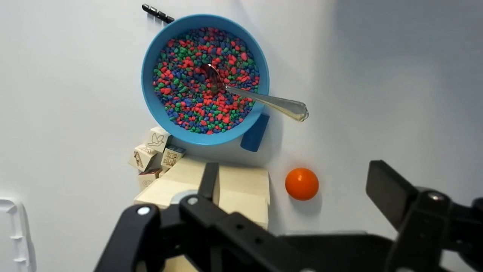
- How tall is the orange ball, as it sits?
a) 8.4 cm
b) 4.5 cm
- b
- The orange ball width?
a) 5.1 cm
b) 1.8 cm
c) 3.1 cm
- a
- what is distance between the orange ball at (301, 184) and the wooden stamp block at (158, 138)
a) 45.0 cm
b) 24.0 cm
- b
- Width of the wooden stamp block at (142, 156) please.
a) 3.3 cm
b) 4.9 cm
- a
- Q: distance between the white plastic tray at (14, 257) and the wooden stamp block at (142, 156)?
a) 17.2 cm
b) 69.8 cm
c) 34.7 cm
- c
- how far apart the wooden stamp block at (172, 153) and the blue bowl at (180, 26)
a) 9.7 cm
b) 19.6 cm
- b
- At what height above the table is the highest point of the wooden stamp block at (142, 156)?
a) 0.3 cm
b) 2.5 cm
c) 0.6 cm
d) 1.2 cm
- b
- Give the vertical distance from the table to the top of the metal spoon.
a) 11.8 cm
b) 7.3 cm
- a
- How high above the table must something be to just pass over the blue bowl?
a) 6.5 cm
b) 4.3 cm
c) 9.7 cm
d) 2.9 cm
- a
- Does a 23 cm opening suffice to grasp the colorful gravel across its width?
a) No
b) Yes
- b
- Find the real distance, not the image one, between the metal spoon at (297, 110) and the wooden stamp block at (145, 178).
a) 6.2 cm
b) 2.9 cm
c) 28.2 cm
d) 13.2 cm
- c
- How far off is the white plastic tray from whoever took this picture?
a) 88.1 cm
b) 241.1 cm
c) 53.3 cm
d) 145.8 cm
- c
